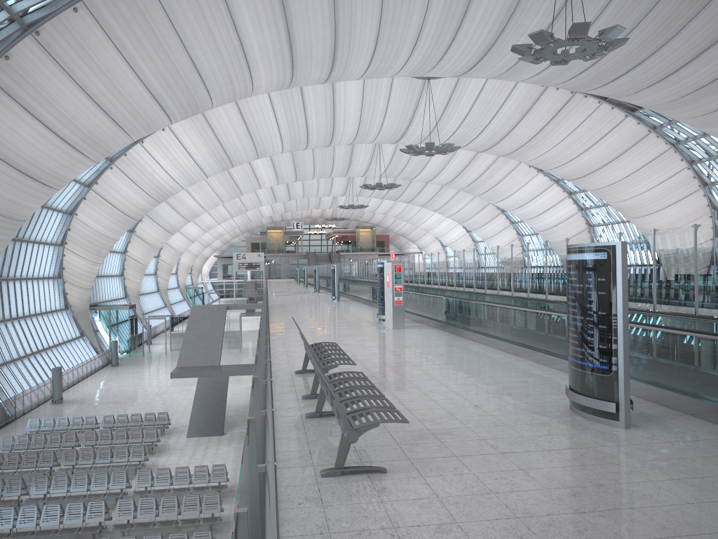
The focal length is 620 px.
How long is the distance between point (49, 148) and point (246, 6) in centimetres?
1015

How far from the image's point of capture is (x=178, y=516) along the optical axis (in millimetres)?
16907

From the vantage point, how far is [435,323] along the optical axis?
1698 cm

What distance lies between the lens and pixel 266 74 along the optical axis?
94.4 feet

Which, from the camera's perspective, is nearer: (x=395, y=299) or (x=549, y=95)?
(x=395, y=299)

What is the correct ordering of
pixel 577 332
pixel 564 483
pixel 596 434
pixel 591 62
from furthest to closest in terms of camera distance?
pixel 591 62, pixel 577 332, pixel 596 434, pixel 564 483

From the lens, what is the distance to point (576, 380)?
6821 mm

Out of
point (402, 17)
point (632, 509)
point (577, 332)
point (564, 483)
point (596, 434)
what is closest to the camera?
point (632, 509)

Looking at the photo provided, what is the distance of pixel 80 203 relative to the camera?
1629 inches

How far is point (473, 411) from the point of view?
711 cm

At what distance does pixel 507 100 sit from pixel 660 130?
1156 centimetres

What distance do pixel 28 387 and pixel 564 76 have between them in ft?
107

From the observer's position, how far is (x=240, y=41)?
2562cm

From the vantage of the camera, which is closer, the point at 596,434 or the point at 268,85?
the point at 596,434

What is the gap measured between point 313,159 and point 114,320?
24.6 m

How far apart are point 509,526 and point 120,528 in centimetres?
1396

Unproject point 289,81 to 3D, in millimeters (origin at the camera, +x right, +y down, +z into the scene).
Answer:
(-3409, -9293, 30693)

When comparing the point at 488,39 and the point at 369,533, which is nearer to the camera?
the point at 369,533

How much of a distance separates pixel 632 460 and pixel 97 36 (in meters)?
23.6

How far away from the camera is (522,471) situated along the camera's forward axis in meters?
5.00

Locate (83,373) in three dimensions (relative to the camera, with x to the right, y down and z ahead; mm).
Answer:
(-17706, 6654, 40004)

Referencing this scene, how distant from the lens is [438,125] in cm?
4681

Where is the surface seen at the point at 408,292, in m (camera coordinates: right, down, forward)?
(1.63, 0.75, 20.50)
